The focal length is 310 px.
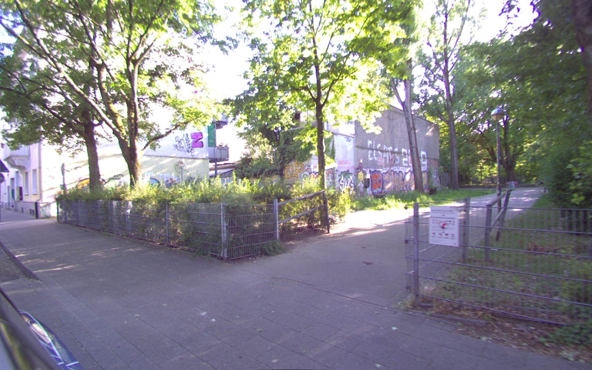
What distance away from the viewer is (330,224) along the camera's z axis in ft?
29.7

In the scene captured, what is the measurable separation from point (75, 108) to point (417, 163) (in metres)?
23.0

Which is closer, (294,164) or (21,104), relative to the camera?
(21,104)

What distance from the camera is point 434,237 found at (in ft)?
25.6

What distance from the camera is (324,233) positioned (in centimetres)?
912

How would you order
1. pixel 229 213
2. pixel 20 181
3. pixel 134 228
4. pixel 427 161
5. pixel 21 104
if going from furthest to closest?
pixel 427 161, pixel 20 181, pixel 21 104, pixel 134 228, pixel 229 213

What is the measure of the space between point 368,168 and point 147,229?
18509 millimetres

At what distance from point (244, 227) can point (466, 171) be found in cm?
5256

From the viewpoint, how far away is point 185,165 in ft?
80.8

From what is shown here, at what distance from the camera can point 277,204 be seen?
7.68 metres

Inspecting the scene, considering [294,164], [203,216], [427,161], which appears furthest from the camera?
[427,161]

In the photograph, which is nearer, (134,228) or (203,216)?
(203,216)

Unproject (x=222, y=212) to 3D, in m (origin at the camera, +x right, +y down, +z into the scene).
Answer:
(-1.49, 0.59, 6.62)

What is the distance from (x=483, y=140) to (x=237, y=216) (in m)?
45.0

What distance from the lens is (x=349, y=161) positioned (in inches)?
865

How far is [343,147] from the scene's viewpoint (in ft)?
70.4

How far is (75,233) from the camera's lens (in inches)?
446

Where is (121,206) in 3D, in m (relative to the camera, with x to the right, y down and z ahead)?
(-5.24, 0.68, 9.50)

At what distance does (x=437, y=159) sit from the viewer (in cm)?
3600

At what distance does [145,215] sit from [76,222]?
23.7 ft

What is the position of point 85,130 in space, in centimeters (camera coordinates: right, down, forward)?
(-924, -233, 1379)

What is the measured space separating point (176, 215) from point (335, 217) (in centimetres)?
467
